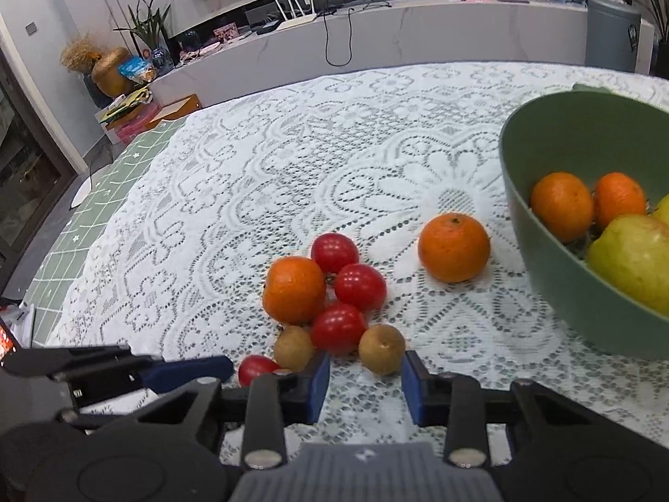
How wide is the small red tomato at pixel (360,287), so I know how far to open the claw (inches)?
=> It's about 1.3 inches across.
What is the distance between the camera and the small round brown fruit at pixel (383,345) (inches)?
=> It's roughly 7.1 inches from the lens.
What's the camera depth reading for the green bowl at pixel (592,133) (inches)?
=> Roughly 8.1 inches from the viewpoint.
